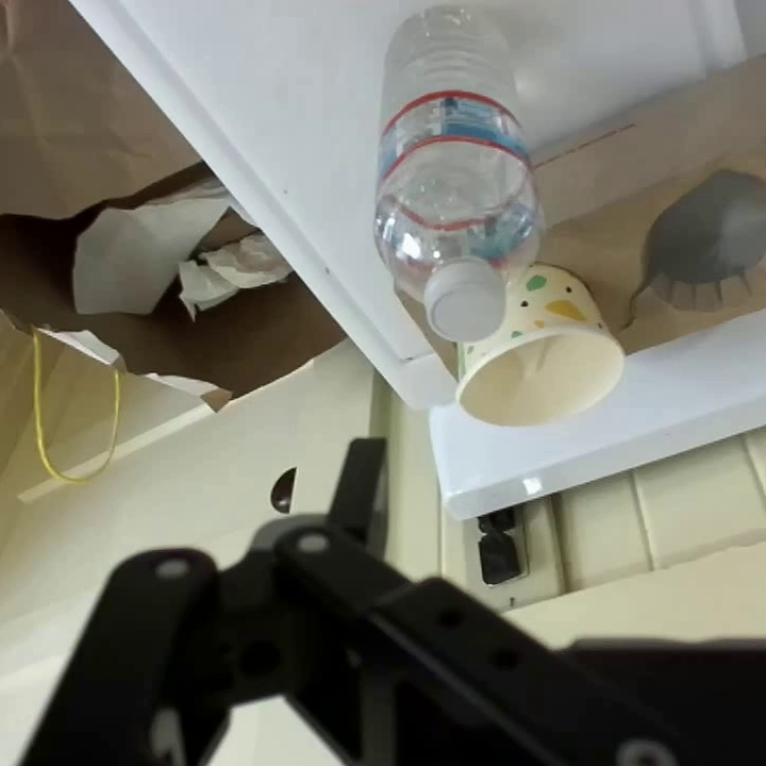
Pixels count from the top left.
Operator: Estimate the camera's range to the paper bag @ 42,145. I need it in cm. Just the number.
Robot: 57.7
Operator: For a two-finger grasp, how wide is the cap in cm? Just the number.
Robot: 2.5
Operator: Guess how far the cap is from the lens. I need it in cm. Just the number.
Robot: 23.9
